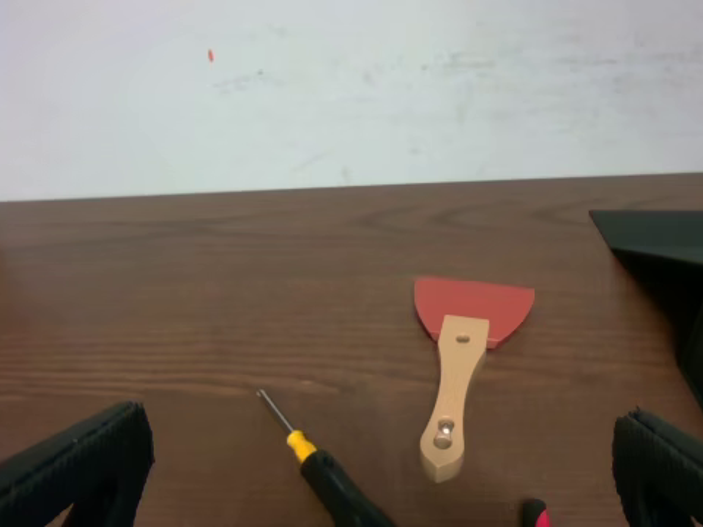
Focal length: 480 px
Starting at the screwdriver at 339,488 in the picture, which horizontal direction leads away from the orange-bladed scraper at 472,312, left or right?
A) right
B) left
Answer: B) left
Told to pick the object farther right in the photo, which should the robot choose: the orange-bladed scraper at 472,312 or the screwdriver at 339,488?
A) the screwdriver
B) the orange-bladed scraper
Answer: B) the orange-bladed scraper
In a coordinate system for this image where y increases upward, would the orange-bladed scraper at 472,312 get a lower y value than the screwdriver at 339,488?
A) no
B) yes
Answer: A) no
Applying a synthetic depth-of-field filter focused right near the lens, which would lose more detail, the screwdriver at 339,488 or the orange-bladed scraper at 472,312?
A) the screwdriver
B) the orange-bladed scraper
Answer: B) the orange-bladed scraper
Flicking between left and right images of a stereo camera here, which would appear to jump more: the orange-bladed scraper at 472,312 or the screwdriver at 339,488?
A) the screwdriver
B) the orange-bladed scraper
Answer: A) the screwdriver
